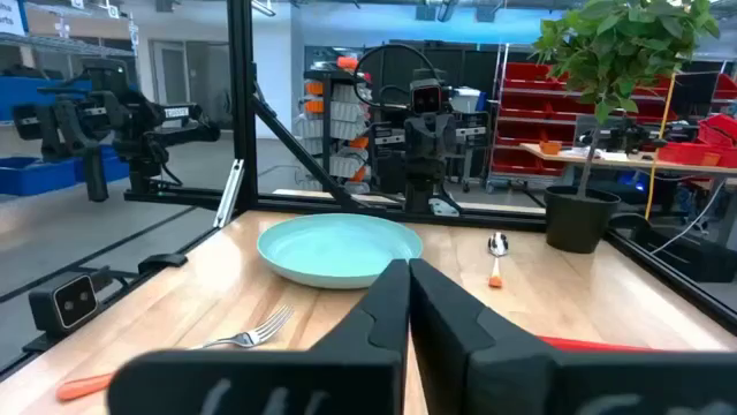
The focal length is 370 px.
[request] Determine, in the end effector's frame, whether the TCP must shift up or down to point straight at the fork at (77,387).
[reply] down
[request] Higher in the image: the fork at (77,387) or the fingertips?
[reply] the fingertips
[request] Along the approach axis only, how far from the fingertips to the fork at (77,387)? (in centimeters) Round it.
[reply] 14 centimeters
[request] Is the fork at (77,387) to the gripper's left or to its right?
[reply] left
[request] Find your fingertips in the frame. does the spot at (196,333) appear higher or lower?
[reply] lower
